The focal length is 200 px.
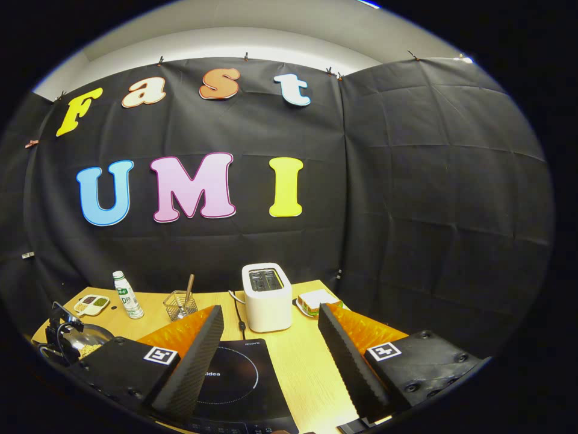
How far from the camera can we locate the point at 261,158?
0.881 meters

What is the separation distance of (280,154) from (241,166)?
21.2 centimetres

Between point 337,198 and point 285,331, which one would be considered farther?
point 337,198

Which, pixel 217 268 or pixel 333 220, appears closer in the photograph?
pixel 217 268

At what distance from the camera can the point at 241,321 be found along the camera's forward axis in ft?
1.656

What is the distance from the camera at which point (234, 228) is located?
87.1 cm

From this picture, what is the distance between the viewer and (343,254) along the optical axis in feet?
3.644

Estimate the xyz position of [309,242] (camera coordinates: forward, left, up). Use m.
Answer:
(1.020, -0.113, -0.155)

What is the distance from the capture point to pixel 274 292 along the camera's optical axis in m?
0.452

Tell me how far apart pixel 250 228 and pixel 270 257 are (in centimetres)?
19.3

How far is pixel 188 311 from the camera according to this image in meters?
0.485

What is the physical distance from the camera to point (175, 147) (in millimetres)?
723

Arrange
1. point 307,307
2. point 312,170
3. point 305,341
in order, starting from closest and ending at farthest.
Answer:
point 305,341
point 307,307
point 312,170

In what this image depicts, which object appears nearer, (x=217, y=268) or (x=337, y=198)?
(x=217, y=268)

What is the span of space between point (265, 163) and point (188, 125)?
0.442 m

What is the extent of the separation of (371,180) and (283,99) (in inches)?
27.49

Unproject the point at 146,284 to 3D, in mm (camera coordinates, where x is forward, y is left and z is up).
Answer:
(717, 711, -386)

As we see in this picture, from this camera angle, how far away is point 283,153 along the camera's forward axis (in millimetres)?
917

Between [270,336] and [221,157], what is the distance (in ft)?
2.725

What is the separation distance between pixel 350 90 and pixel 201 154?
1068mm

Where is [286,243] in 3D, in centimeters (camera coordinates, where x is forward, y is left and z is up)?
(97.1, 1.0, -15.1)

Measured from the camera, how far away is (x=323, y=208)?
1.029 metres

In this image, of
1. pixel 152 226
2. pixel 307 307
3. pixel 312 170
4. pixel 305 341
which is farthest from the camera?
pixel 312 170
